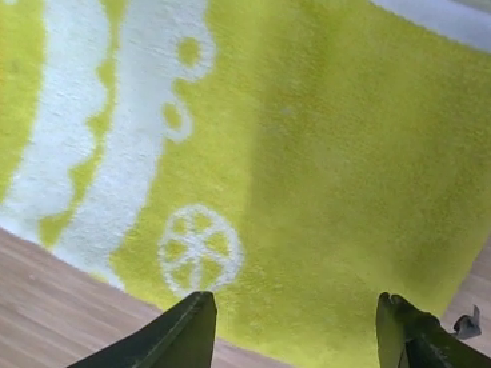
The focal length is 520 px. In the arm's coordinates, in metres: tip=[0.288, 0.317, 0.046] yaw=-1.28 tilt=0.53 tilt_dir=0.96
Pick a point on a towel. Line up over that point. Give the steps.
Towel: pixel (284, 116)
Going straight down, the gripper lands at: (315, 271)
Error right in the picture ≈ -0.009 m
Error up in the picture ≈ 0.049 m
Picture right, in the arm's axes = (cos(yaw), sin(yaw)) = (cos(-1.28), sin(-1.28)) = (0.287, -0.958)
Picture up, in the arm's axes = (-sin(yaw), cos(yaw)) = (0.958, 0.287)
Move = error right × picture right + error up × picture up = -0.009 × (0.287, -0.958) + 0.049 × (0.958, 0.287) = (0.044, 0.023) m
New position = tip + move = (0.288, 0.317) + (0.044, 0.023) = (0.332, 0.340) m
Length of the move = √(0.044² + 0.023²) = 0.050 m
Lined up to begin with (within 0.02 m)? 0.050 ≥ 0.02, so no
